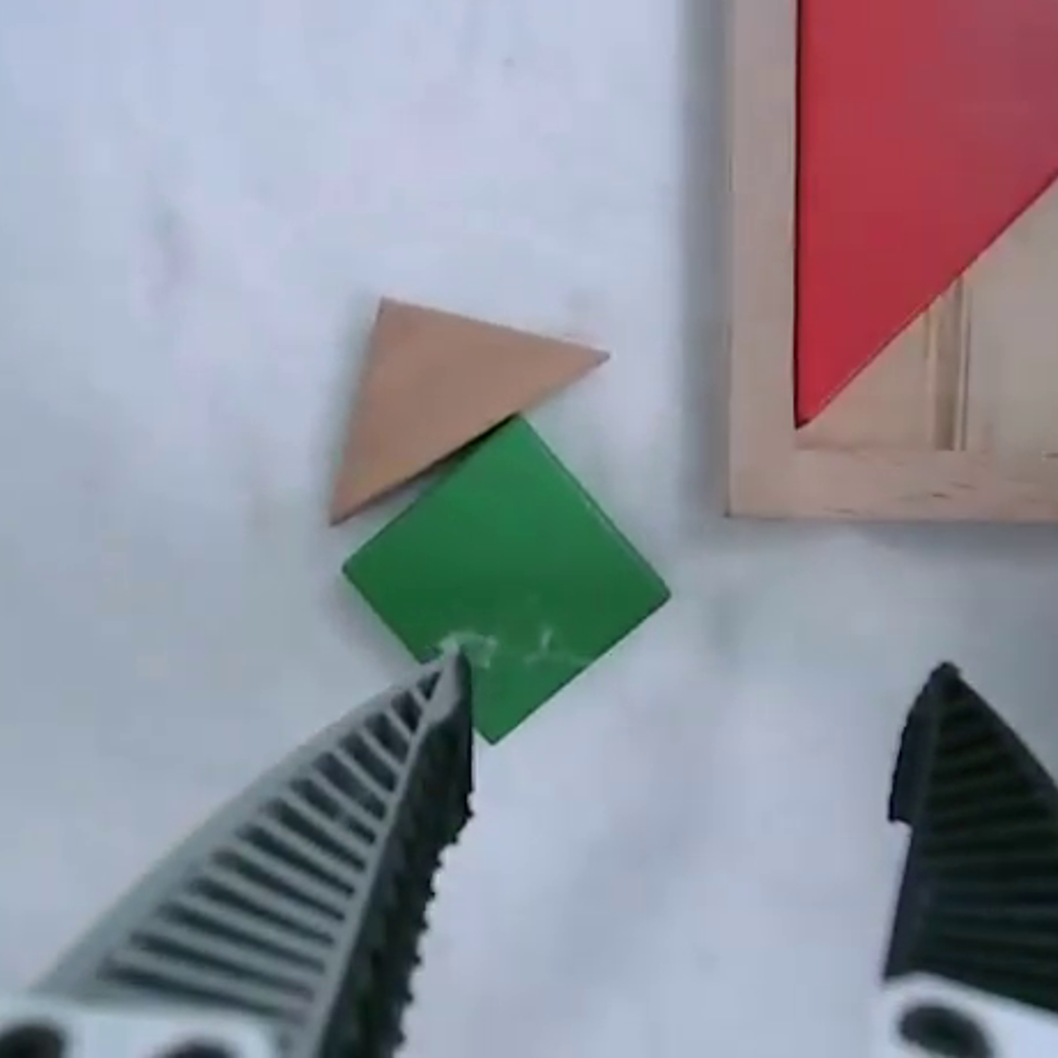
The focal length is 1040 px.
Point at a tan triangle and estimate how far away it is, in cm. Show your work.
Position in the image: (447, 378)
Endpoints: (386, 299), (470, 439)
Apparent size = √((470 − 386)² + (439 − 299)²) = 163 px
True size ≈ 2.3 cm
Distance = focal length × true size / apparent size = 1040 × 2.3 / 163 = 14.7 cm
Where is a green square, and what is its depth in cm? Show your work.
Position in the image: (507, 564)
Endpoints: (428, 490), (582, 670)
Apparent size = √((582 − 428)² + (670 − 490)²) = 237 px
True size ≈ 3.4 cm
Distance = focal length × true size / apparent size = 1040 × 3.4 / 237 = 14.9 cm
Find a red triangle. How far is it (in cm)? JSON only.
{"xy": [962, 74], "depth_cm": 14.0}
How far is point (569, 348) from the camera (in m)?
0.147
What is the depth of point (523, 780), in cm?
15.8
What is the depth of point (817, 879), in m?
0.156
